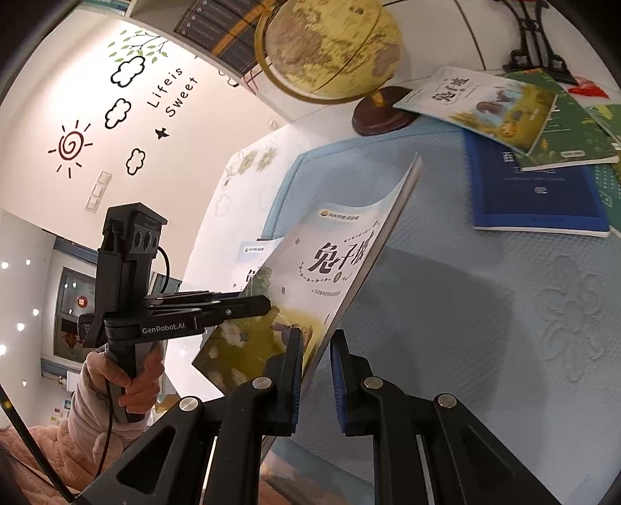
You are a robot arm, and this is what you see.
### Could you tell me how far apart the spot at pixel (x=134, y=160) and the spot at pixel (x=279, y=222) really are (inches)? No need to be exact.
Just about 53 in.

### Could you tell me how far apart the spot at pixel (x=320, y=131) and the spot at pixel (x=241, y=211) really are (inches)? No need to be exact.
Just about 10 in.

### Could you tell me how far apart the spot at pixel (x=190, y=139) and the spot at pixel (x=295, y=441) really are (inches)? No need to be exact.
Just about 67 in.

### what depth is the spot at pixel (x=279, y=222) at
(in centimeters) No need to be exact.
Roughly 40 cm from the viewpoint.

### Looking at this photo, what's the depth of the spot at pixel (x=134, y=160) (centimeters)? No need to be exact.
I'd say 103 cm.

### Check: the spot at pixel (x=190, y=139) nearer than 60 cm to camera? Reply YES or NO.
NO

